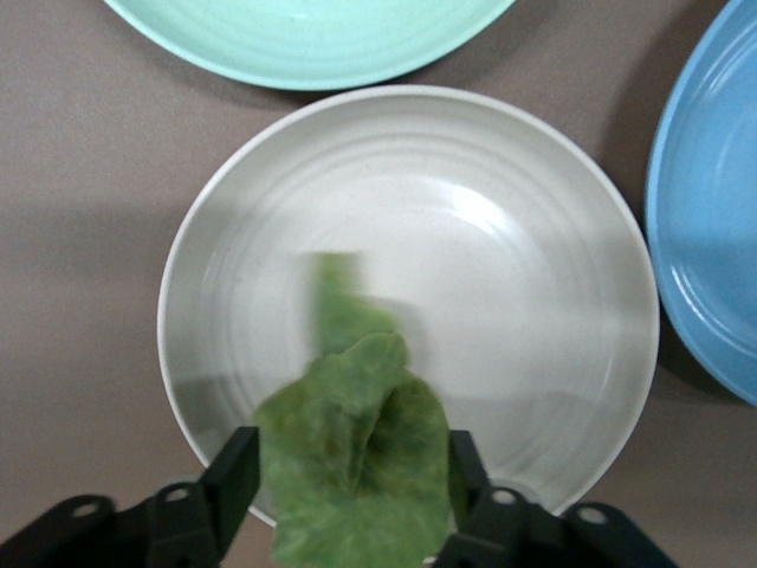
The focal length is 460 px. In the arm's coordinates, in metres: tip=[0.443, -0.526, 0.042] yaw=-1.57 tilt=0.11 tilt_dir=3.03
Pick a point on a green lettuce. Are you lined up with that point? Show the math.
Green lettuce: pixel (356, 475)
Spot straight below the gripper: (353, 462)
Gap right in the picture ≈ 0.002 m
Gap up in the picture ≈ 0.003 m
Picture right, in the arm's axes = (cos(yaw), sin(yaw)) = (cos(-1.57), sin(-1.57)) = (0.001, -1.000)
Picture up, in the arm's axes = (-sin(yaw), cos(yaw)) = (1.000, 0.001)
Move = gap right * picture right + gap up * picture up = 0.002 * (0.001, -1.000) + 0.003 * (1.000, 0.001) = (0.003, -0.002) m
Goal = tip + move = (0.443, -0.526) + (0.003, -0.002) = (0.446, -0.528) m
Length of the move = sqrt(0.003^2 + (-0.002)^2) = 0.004 m
Lined up (within 0.02 m)? 0.004 < 0.02, so yes
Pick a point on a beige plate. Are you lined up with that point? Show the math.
Beige plate: pixel (509, 297)
Spot straight below the gripper: (353, 462)
Gap right in the picture ≈ 0.064 m
Gap up in the picture ≈ 0.051 m
Picture right, in the arm's axes = (cos(yaw), sin(yaw)) = (cos(-1.57), sin(-1.57)) = (0.001, -1.000)
Picture up, in the arm's axes = (-sin(yaw), cos(yaw)) = (1.000, 0.001)
Move = gap right * picture right + gap up * picture up = 0.064 * (0.001, -1.000) + 0.051 * (1.000, 0.001) = (0.051, -0.064) m
Goal = tip + move = (0.443, -0.526) + (0.051, -0.064) = (0.494, -0.590) m
Length of the move = sqrt(0.051^2 + (-0.064)^2) = 0.082 m
Lined up (within 0.02 m)? 0.082 >= 0.02, so no
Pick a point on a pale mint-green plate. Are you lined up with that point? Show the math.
Pale mint-green plate: pixel (309, 36)
Spot straight below the gripper: (353, 462)
Gap right in the picture ≈ -0.014 m
Gap up in the picture ≈ 0.152 m
Picture right, in the arm's axes = (cos(yaw), sin(yaw)) = (cos(-1.57), sin(-1.57)) = (0.001, -1.000)
Picture up, in the arm's axes = (-sin(yaw), cos(yaw)) = (1.000, 0.001)
Move = gap right * picture right + gap up * picture up = -0.014 * (0.001, -1.000) + 0.152 * (1.000, 0.001) = (0.152, 0.014) m
Goal = tip + move = (0.443, -0.526) + (0.152, 0.014) = (0.595, -0.512) m
Length of the move = sqrt(0.152^2 + 0.014^2) = 0.153 m
Lined up (within 0.02 m)? 0.153 >= 0.02, so no
